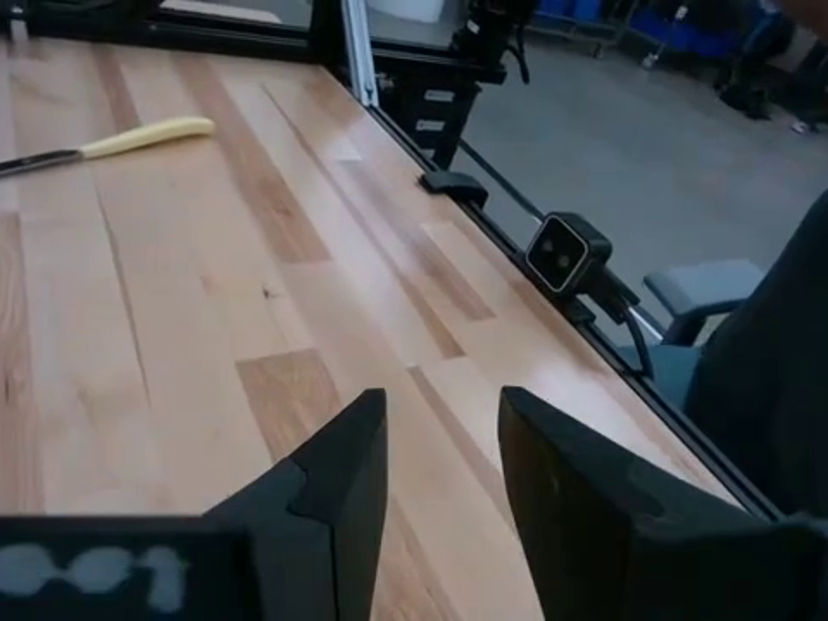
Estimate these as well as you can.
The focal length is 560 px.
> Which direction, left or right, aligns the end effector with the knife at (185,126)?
Left.
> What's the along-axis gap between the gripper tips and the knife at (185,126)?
0.368 meters.
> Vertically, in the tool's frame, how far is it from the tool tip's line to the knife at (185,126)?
Up 0.046 meters.
